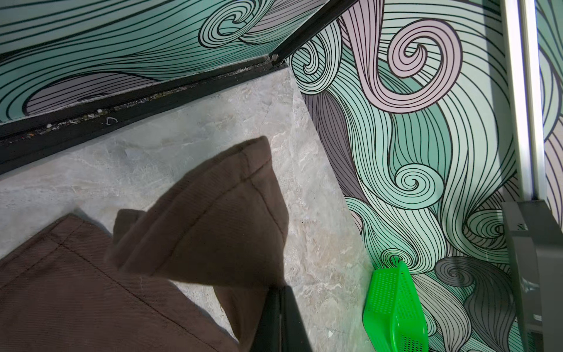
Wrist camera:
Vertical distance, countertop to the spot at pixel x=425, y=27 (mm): 273
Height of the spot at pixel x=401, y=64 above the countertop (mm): 223
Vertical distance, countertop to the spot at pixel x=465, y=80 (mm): 314
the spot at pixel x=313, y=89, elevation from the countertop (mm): 21
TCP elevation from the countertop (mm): 215
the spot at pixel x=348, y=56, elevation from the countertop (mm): 130
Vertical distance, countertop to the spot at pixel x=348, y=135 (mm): 66
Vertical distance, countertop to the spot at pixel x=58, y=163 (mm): 0
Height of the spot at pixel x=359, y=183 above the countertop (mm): 46
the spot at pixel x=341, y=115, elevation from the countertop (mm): 68
